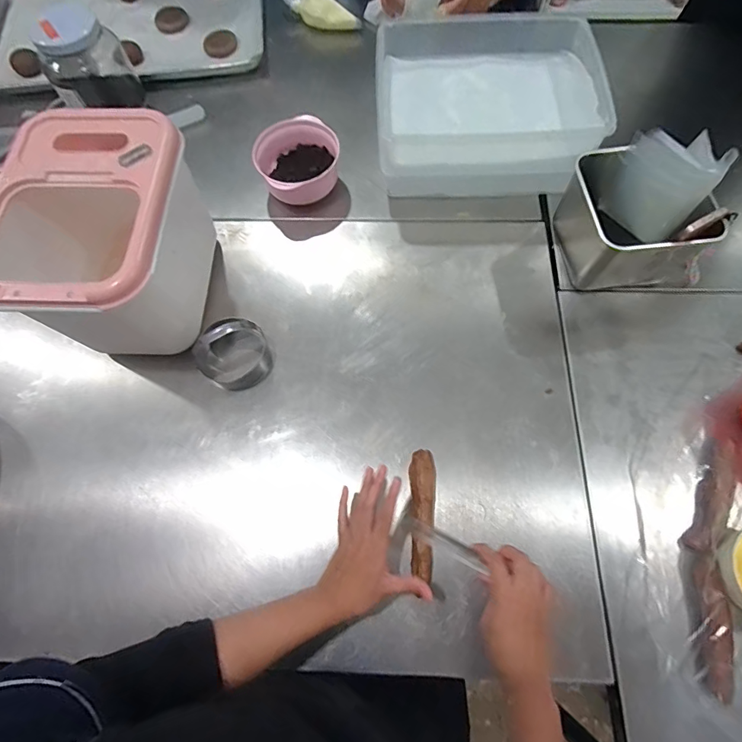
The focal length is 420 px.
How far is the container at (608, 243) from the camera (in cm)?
64.0
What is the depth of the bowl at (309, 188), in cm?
73.7
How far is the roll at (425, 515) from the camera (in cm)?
55.7
